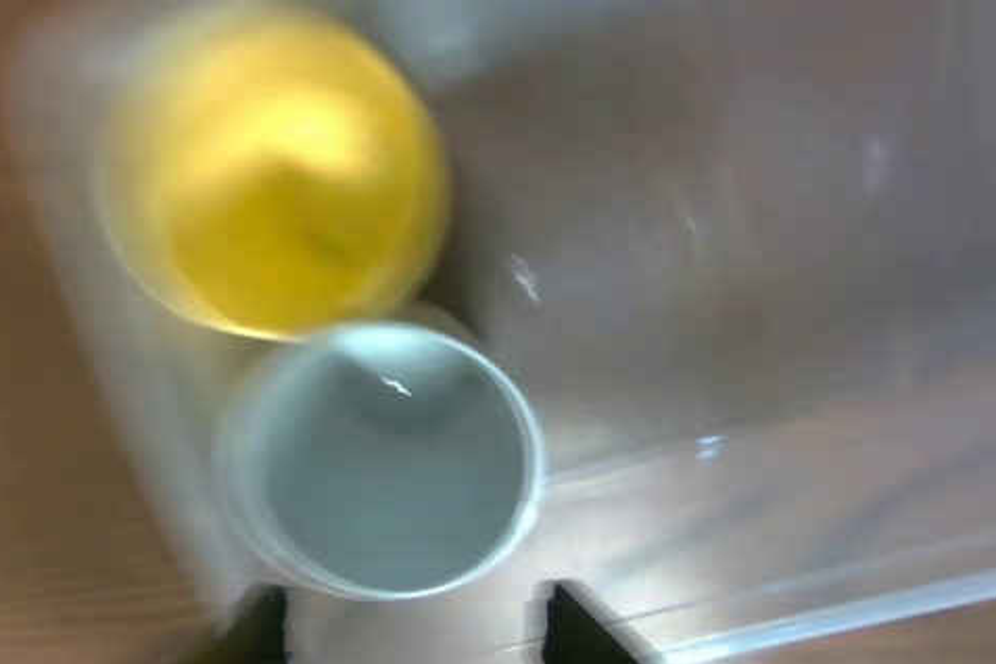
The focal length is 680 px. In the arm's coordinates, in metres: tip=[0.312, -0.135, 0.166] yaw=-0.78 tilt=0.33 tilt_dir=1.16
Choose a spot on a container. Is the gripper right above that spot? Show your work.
Container: pixel (750, 278)
Going straight down, the gripper lands at: (451, 396)
Error right in the picture ≈ 0.107 m
Error up in the picture ≈ 0.047 m
Picture right, in the arm's axes = (cos(yaw), sin(yaw)) = (cos(-0.78), sin(-0.78)) = (0.711, -0.703)
Picture up, in the arm's axes = (-sin(yaw), cos(yaw)) = (0.703, 0.711)
Move = error right * picture right + error up * picture up = 0.107 * (0.711, -0.703) + 0.047 * (0.703, 0.711) = (0.109, -0.042) m
Target = tip + move = (0.312, -0.135) + (0.109, -0.042) = (0.421, -0.177) m
Length of the move = sqrt(0.109^2 + (-0.042)^2) = 0.117 m
Lined up (within 0.02 m)? 0.117 >= 0.02, so no
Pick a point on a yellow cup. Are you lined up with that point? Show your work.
Yellow cup: pixel (276, 176)
Going straight down, the gripper lands at: (451, 396)
Error right in the picture ≈ -0.059 m
Error up in the picture ≈ 0.080 m
Picture right, in the arm's axes = (cos(yaw), sin(yaw)) = (cos(-0.78), sin(-0.78)) = (0.711, -0.703)
Picture up, in the arm's axes = (-sin(yaw), cos(yaw)) = (0.703, 0.711)
Move = error right * picture right + error up * picture up = -0.059 * (0.711, -0.703) + 0.080 * (0.703, 0.711) = (0.014, 0.098) m
Target = tip + move = (0.312, -0.135) + (0.014, 0.098) = (0.326, -0.037) m
Length of the move = sqrt(0.014^2 + 0.098^2) = 0.099 m
Lined up (within 0.02 m)? 0.099 >= 0.02, so no
